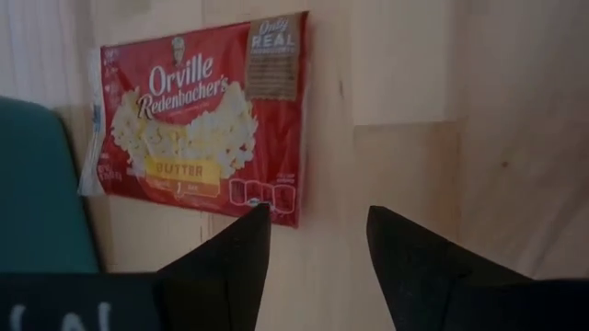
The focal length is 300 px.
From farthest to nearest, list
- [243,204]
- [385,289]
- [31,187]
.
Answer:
[31,187], [243,204], [385,289]

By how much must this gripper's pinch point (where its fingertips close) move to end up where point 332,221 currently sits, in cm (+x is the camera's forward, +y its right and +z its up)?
(4.6, 0.9, -0.8)

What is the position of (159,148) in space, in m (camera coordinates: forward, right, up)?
(0.195, -0.090, 0.013)

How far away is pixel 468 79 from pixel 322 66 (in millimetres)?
66

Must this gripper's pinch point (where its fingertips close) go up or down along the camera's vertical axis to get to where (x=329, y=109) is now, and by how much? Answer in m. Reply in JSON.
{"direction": "up", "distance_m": 0.049}

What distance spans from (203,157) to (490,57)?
15.1cm

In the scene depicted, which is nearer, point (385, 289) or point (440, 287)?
point (440, 287)

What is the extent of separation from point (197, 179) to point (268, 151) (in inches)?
2.17

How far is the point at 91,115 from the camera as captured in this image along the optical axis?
9.35 inches

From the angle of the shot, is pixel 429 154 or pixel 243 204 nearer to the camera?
pixel 429 154

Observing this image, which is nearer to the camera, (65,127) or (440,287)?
(440,287)

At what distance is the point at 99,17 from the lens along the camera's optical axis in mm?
221

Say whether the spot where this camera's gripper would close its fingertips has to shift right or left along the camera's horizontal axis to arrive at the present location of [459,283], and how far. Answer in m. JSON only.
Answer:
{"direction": "right", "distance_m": 0.021}

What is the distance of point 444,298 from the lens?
0.062 m

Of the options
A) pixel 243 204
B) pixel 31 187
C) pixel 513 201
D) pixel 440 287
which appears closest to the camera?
pixel 440 287

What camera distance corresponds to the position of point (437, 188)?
0.132m

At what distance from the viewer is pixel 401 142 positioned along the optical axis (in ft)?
0.447

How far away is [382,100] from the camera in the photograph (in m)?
0.138

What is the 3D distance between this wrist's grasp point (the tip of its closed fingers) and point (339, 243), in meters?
0.051

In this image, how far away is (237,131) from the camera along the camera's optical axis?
16.4 centimetres

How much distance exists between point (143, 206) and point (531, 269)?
9.19 inches

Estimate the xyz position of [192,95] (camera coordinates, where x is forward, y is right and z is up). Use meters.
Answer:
(0.178, -0.062, 0.044)

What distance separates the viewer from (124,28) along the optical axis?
0.210m

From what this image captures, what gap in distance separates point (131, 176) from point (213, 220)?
0.076m

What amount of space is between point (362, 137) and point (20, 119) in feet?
0.825

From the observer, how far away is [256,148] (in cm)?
16.0

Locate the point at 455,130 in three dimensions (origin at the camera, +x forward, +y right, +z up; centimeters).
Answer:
(12.6, 6.7, 1.6)
